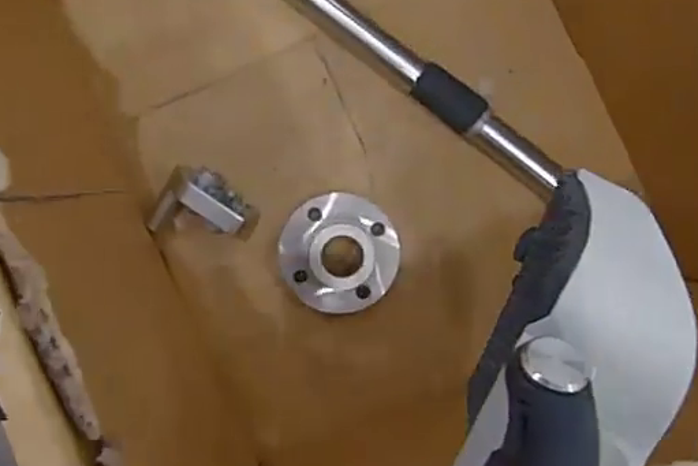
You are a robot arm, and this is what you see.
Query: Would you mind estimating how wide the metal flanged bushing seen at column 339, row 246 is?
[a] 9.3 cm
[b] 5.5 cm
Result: [b]
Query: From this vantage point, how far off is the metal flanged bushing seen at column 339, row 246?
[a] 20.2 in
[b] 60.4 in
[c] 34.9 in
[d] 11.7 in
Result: [d]
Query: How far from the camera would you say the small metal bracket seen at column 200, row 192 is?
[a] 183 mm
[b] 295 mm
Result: [b]
